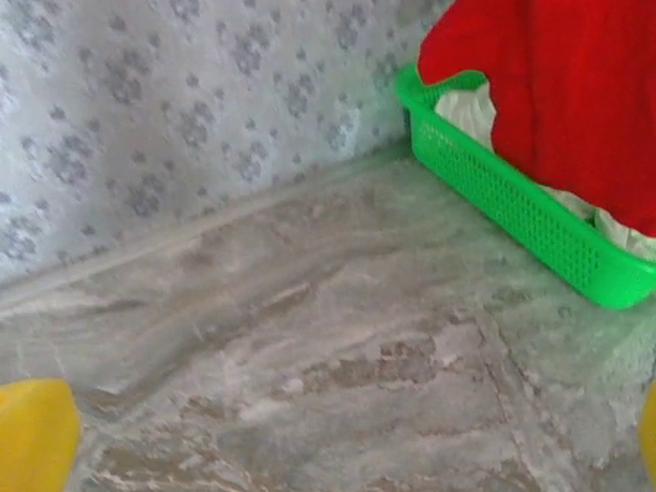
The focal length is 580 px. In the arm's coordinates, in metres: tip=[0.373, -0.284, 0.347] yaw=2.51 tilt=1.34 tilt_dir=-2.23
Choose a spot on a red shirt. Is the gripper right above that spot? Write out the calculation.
Red shirt: at (592, 19)
Spot straight below the gripper: below the image
Error right in the image ≈ 0.168 m
Error up in the image ≈ 0.331 m
Image right, in the arm's axes = (cos(yaw), sin(yaw)) = (cos(2.51), sin(2.51)) = (-0.807, 0.590)
Image up, in the arm's axes = (-sin(yaw), cos(yaw)) = (-0.590, -0.807)
Move = error right × image right + error up × image up = 0.168 × (-0.807, 0.590) + 0.331 × (-0.590, -0.807) = (-0.331, -0.168) m
Target = tip + move = (0.373, -0.284) + (-0.331, -0.168) = (0.042, -0.452) m
Length of the move = √((-0.331)² + (-0.168)²) = 0.371 m
Lined up (within 0.02 m)? 0.371 ≥ 0.02, so no
